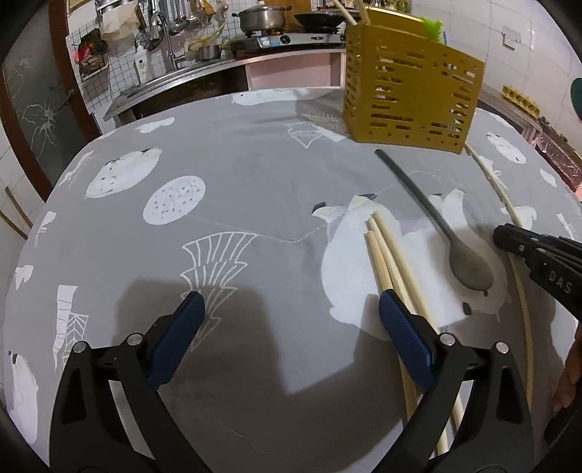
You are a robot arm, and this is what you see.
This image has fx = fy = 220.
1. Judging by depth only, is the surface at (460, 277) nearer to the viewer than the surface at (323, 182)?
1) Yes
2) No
1
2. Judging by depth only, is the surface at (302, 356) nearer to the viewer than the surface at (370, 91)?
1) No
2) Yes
2
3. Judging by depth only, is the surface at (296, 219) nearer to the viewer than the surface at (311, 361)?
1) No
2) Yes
1
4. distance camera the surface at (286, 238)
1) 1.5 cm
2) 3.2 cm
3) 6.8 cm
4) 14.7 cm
4
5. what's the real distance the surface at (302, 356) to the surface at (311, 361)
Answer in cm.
0.5 cm
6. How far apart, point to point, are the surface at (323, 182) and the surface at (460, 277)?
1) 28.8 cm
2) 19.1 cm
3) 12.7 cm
3
